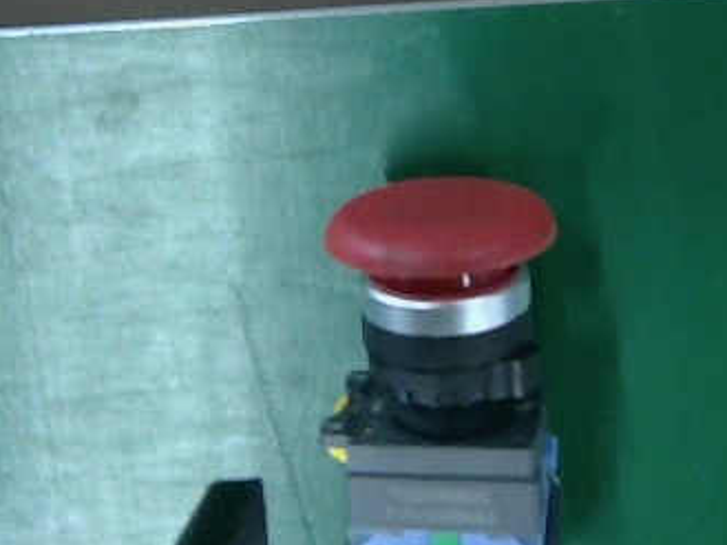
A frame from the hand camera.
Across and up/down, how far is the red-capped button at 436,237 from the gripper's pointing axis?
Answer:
Left 22 millimetres, then up 37 millimetres
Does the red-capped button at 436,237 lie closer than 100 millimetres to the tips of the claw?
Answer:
Yes
